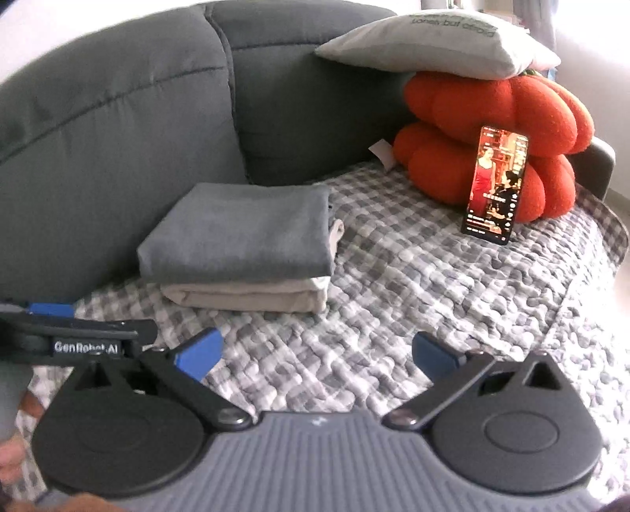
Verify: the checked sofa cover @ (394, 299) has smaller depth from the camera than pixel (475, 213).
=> yes
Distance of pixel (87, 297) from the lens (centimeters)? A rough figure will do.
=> The estimated depth of pixel (87, 297) from the camera is 35 centimeters.
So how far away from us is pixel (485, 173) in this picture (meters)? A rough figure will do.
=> Relative to the camera, pixel (485, 173) sits at a depth of 0.36 meters.
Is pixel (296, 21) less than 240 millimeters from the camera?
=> no
